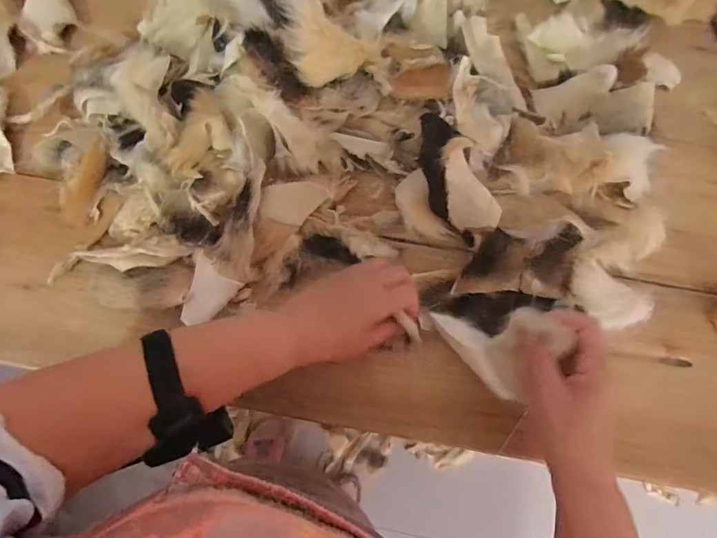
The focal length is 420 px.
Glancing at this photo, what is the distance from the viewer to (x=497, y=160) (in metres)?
0.464

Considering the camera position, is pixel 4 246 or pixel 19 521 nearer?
pixel 19 521

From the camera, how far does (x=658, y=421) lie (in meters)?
0.418

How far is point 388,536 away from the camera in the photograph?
1109 mm

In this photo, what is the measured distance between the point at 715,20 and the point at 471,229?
1.737 feet

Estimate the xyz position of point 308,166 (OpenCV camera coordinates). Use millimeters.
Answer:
(-56, -115, 470)

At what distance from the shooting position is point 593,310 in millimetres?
443

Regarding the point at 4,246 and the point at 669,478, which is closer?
the point at 669,478

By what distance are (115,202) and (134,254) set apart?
7.5 cm

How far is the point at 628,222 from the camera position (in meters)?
0.475

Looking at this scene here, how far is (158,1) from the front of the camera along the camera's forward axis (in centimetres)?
45.0

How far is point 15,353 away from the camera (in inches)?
16.74

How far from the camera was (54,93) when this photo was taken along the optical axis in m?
0.511

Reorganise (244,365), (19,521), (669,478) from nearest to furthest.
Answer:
(19,521), (244,365), (669,478)

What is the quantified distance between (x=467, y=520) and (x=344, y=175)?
1010 millimetres

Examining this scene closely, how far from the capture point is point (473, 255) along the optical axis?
1.431 feet

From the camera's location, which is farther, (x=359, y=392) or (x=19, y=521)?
(x=359, y=392)

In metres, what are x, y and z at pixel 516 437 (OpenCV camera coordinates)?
(0.152, 0.162, 0.404)

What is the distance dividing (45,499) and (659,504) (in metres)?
1.419

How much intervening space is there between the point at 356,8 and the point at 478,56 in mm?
167

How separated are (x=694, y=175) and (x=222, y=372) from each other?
607mm

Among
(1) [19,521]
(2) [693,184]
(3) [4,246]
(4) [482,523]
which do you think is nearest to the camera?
(1) [19,521]

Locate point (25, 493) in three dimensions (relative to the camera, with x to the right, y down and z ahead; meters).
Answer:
(-0.183, 0.123, 0.230)
